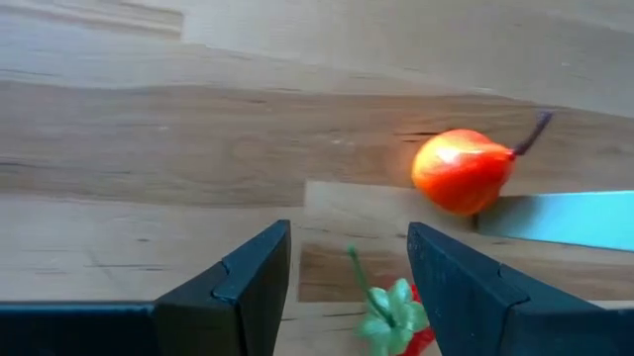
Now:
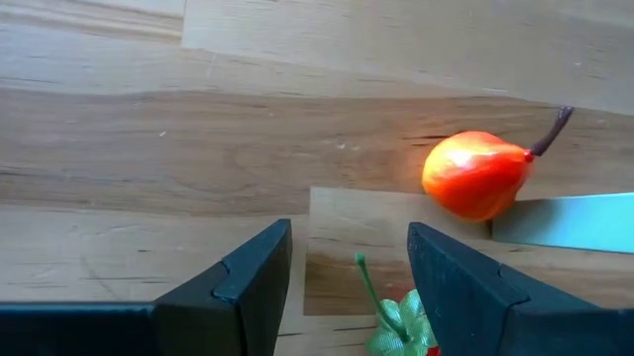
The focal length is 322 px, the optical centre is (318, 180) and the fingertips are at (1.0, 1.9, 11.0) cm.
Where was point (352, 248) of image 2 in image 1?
[343, 239]
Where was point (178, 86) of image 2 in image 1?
[178, 81]
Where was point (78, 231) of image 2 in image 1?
[82, 221]
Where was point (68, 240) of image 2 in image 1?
[72, 229]
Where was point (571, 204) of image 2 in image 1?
[551, 201]
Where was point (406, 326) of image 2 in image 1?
[393, 312]
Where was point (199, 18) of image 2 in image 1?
[198, 14]
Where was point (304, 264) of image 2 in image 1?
[299, 256]
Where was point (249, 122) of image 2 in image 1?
[247, 117]
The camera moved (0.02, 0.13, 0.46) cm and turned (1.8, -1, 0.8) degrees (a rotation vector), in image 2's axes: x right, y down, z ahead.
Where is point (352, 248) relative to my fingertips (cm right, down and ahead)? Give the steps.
Same point in image 1: (343, 239)
Lens distortion: small
With the camera's turn undone = (343, 239) rotated by (-1.8, 1, -0.8) degrees = (350, 249)
Shift in x = 350 − 352 = -2 px, too small to triangulate
Estimated depth ≈ 11.3 cm
Right of the camera = (x − centre x) × depth / focal length = (352 − 318) × 11.3 / 322 = 1.2 cm
Down from the camera = (y − centre y) × depth / focal length = (248 − 180) × 11.3 / 322 = 2.4 cm
From the fingertips = (right, down, depth) − fingertips = (1.2, 2.4, 11.3) − (1.0, 1.9, 11.0) = (0.2, 0.5, 0.3) cm
Would the fingertips close on that exact spot? yes
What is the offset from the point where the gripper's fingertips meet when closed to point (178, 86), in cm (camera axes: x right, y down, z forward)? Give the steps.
Same point in image 1: (178, 81)
Lens distortion: small
With the camera's turn undone = (178, 81) rotated by (-1.8, 1, -0.8) degrees = (185, 95)
Shift in y = 95 − 86 = 9 px, too small to triangulate
Estimated depth ≈ 10.5 cm
Right of the camera = (x − centre x) × depth / focal length = (178 − 318) × 10.5 / 322 = -4.6 cm
Down from the camera = (y − centre y) × depth / focal length = (86 − 180) × 10.5 / 322 = -3.1 cm
From the fingertips = (right, down, depth) − fingertips = (-4.6, -3.1, 10.5) − (1.0, 1.9, 11.0) = (-5.6, -5.0, -0.5) cm
Would the fingertips close on that exact spot? no
